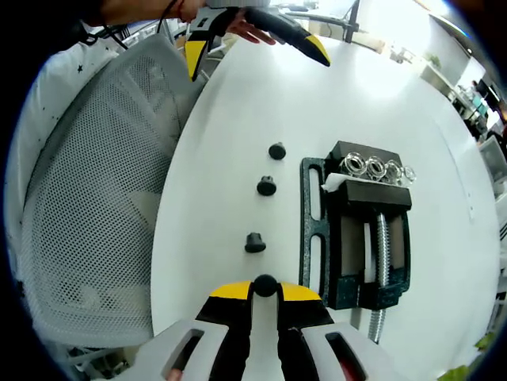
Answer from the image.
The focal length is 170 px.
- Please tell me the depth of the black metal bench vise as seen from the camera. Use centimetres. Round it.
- 13 cm.
